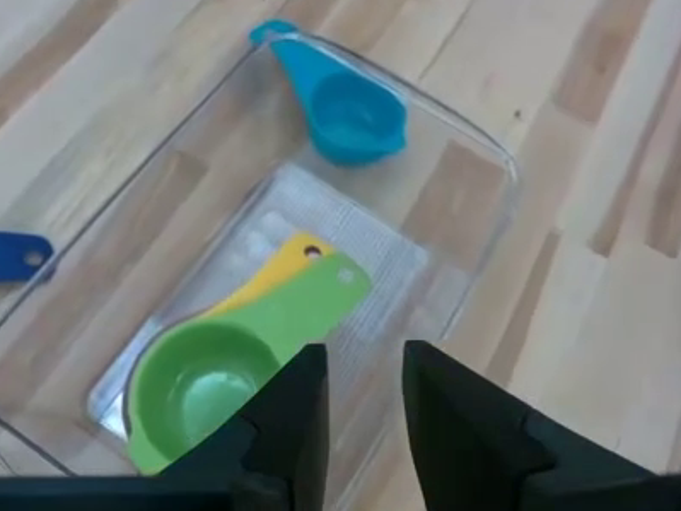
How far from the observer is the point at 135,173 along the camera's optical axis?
14.39 inches

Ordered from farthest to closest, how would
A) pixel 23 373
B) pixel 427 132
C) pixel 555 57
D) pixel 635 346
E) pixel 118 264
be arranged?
pixel 555 57
pixel 427 132
pixel 635 346
pixel 118 264
pixel 23 373

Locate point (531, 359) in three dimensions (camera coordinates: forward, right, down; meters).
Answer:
(0.356, 0.121, 0.067)

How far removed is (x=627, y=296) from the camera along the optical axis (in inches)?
15.09

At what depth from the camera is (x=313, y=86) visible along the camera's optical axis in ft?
1.21

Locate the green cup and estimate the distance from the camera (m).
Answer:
[217, 376], 0.296 m

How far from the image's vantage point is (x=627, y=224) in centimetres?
40.5

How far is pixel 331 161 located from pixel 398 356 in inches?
5.49

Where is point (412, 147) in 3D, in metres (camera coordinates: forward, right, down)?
(0.404, 0.051, -0.077)

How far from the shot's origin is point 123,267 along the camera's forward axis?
1.115 feet

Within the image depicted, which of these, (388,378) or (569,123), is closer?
(388,378)

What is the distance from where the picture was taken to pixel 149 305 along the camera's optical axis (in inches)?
13.12

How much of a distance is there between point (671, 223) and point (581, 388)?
15.1 centimetres

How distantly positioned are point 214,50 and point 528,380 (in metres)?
0.32

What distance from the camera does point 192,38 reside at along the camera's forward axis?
41.4cm

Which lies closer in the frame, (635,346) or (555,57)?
(635,346)

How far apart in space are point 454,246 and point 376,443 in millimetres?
140

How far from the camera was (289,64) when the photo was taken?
37.6cm
